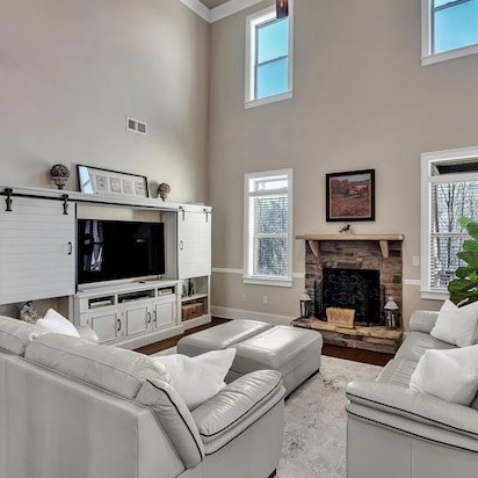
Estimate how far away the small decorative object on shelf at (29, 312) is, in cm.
360.4
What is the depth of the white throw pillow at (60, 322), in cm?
231.1
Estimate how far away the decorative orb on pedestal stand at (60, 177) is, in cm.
401.2
